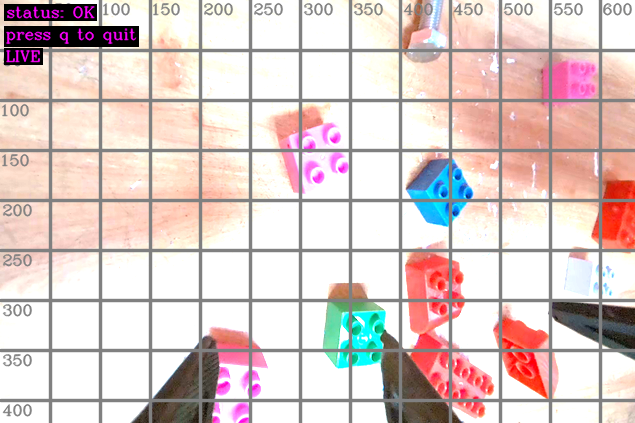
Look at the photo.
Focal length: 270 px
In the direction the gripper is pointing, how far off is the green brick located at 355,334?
Looks like 4.5 cm.
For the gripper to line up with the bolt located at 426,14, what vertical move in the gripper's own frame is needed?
Should be 10.7 cm up.
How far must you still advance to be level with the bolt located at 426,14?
Estimated 15.1 cm.
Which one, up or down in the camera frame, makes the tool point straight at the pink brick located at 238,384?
That's a move down.
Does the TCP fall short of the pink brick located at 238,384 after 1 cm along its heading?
Yes
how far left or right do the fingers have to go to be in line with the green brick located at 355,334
Around 3.6 cm right.
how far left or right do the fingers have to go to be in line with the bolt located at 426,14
From here, 8.8 cm right.
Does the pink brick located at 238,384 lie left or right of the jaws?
I'm going with left.
